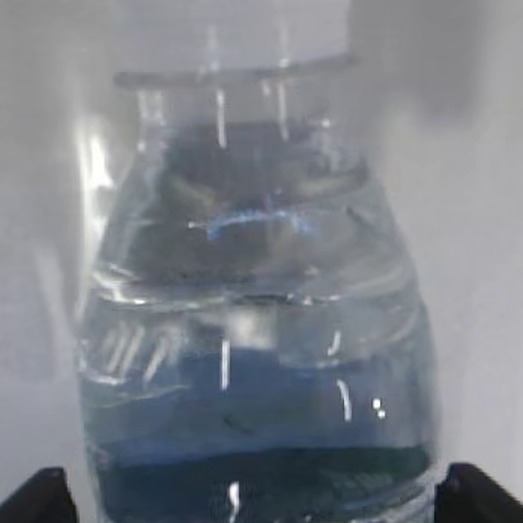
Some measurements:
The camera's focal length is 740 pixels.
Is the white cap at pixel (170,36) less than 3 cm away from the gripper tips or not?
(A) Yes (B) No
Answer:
(B) No
